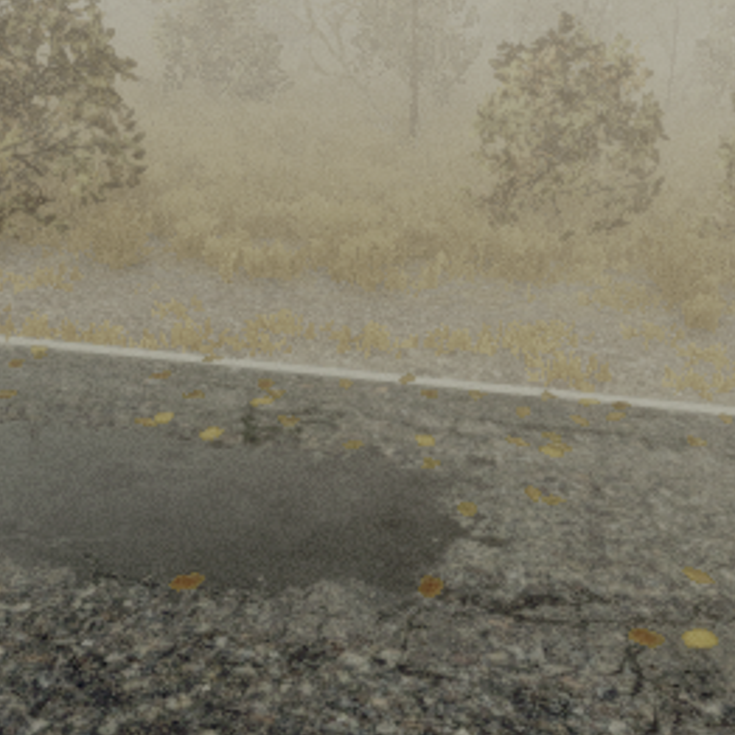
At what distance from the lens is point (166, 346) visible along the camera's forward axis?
7021mm

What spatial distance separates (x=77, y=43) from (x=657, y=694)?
319 inches

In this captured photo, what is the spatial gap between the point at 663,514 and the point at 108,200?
7777 millimetres

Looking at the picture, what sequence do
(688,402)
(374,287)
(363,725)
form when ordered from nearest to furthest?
(363,725), (688,402), (374,287)

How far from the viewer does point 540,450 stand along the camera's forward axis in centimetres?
534

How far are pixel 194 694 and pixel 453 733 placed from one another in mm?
1001

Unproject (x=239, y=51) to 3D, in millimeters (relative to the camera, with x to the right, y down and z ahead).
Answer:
(-2346, -5939, 16772)

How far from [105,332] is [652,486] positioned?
14.0 feet

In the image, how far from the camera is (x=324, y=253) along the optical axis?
9.07 m

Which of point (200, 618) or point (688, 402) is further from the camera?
point (688, 402)

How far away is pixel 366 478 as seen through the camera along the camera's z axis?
504 cm

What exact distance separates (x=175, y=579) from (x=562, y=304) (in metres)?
5.12

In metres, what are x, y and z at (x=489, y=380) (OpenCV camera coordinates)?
(0.93, 0.09, 6.64)

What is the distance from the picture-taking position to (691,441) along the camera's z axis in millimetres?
5483

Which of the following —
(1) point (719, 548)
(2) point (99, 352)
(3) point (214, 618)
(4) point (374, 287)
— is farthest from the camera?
(4) point (374, 287)

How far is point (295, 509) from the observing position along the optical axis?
4738 mm

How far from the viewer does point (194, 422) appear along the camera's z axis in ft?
18.5

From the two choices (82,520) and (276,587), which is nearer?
(276,587)

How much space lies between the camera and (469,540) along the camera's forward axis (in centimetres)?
449

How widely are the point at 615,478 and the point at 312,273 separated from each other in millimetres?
4570

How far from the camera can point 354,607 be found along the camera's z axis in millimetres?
4019

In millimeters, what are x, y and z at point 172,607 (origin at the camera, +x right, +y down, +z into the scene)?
(-835, 1038, 4019)
